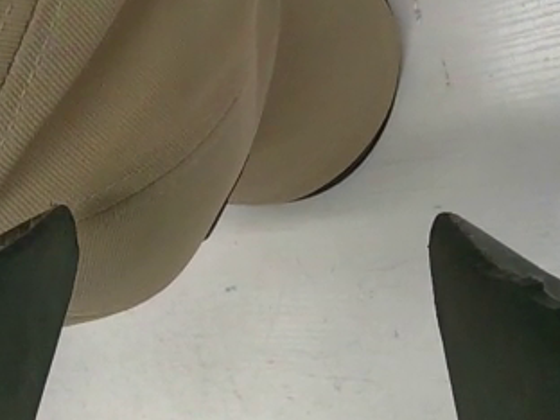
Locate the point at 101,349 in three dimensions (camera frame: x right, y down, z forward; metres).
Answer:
(-0.114, 0.088, 0.458)

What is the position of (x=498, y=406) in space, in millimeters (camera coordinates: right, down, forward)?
(32, 29, 107)

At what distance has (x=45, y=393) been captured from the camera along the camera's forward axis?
49.4 cm

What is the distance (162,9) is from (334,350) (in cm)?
25.5

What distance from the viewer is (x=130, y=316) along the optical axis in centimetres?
43.9

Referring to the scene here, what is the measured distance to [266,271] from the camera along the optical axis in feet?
1.257

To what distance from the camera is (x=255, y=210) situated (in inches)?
14.85

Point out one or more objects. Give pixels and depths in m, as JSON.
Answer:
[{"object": "brim", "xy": [325, 69], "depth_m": 0.263}]

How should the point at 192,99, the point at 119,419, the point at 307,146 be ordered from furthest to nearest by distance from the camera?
the point at 119,419 > the point at 307,146 > the point at 192,99

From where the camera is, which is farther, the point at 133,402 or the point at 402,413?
the point at 133,402

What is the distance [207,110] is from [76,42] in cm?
4.1

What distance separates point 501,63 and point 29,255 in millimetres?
236

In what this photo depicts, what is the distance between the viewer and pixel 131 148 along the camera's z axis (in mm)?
157

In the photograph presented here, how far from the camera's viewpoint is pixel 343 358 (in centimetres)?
37.2

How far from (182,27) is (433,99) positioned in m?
0.184

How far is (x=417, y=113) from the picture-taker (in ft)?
1.061

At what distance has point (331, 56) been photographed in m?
0.264

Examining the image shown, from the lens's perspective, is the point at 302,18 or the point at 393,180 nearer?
the point at 302,18
